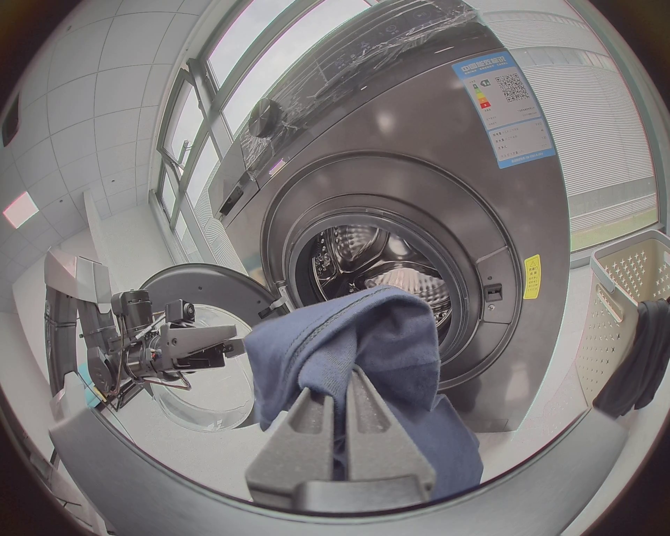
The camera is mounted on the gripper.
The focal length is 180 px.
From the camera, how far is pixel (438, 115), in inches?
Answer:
4.9 in
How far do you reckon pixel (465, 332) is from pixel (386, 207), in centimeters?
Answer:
20.3 cm
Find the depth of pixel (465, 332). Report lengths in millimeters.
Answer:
213 mm
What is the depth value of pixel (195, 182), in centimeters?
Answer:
182.4 cm
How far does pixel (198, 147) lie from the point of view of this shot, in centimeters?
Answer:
144.9 cm
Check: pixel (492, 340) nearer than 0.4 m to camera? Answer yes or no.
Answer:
Yes
